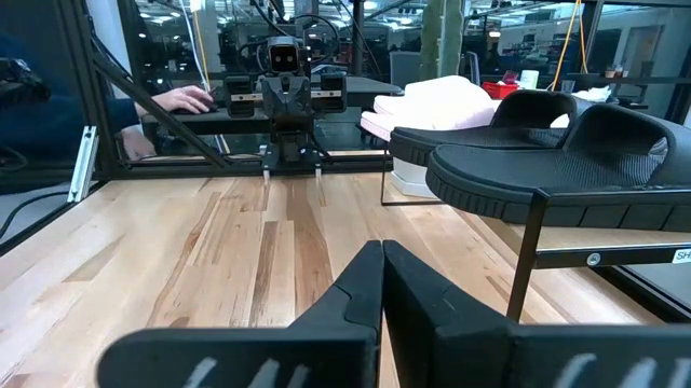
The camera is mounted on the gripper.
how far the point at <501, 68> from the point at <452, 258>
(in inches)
159.2 inches.
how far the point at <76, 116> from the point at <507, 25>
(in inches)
163.7 inches.
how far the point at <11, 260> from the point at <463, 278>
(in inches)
21.7 inches.
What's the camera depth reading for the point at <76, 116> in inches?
26.7 inches.
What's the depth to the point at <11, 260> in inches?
16.8 inches.
